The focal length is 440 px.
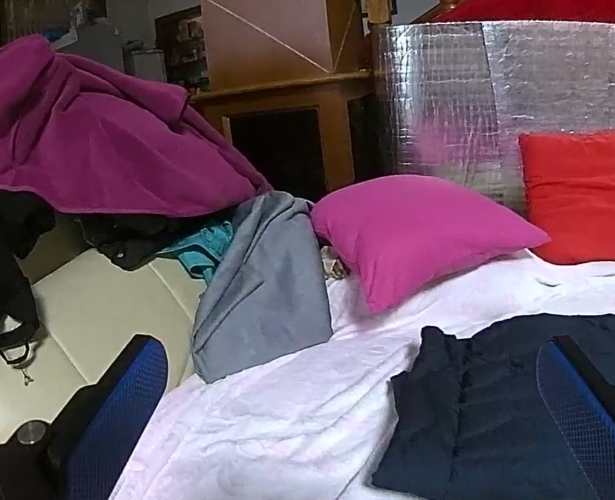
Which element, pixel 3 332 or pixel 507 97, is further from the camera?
pixel 507 97

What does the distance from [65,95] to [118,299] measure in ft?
1.148

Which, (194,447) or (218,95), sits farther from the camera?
(218,95)

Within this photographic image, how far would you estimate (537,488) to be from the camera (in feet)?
1.231

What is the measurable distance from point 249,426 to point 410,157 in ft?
2.982

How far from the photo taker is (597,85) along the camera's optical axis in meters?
0.920

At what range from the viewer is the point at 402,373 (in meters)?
0.582

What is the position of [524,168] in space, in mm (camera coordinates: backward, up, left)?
(-1064, 213, -583)

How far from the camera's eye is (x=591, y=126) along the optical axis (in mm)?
975

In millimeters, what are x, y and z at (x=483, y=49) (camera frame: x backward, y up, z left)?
(-1014, 533, -466)

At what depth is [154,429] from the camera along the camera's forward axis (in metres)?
0.596

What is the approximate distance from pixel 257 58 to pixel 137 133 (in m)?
0.513

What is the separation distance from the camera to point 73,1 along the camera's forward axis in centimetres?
366.9

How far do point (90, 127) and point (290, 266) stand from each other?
17.85 inches

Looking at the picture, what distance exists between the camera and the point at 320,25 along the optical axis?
38.42 inches

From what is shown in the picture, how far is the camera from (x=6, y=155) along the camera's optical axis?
1.799ft

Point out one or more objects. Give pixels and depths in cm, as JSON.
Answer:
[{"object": "cloth", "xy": [278, 473], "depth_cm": 50.7}]
